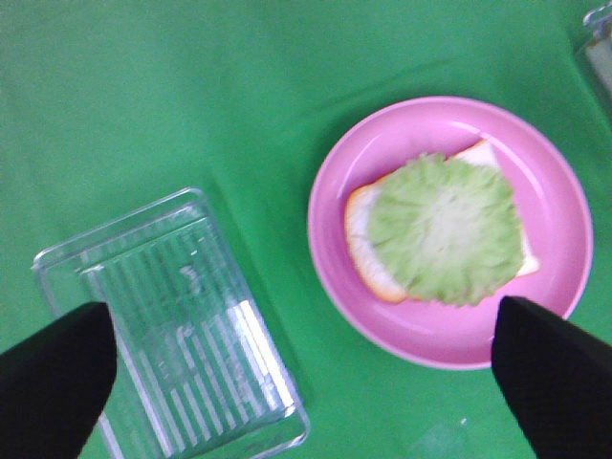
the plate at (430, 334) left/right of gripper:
Right
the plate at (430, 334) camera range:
0.368 m
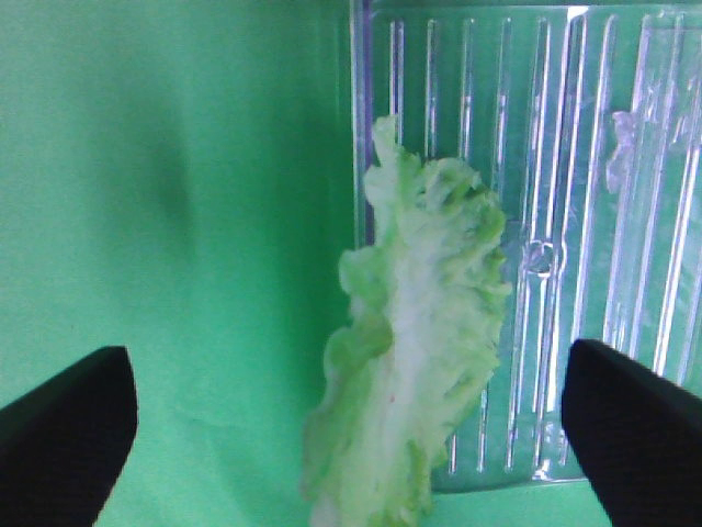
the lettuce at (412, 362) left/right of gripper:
Right
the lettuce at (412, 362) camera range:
0.168 m
